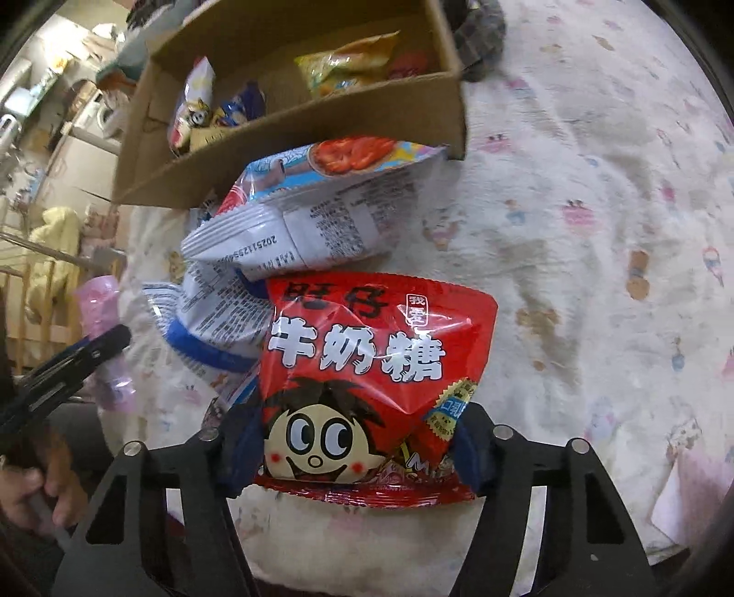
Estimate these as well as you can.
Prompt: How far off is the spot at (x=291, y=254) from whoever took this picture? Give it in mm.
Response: 113

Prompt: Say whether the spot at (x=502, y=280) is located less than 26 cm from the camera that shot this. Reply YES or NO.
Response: YES

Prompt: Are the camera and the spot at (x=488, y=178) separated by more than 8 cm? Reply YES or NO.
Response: YES

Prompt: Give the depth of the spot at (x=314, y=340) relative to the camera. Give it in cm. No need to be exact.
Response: 9

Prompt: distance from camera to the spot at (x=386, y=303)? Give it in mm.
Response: 96

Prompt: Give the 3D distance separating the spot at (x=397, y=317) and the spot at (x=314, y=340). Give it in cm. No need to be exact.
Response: 3

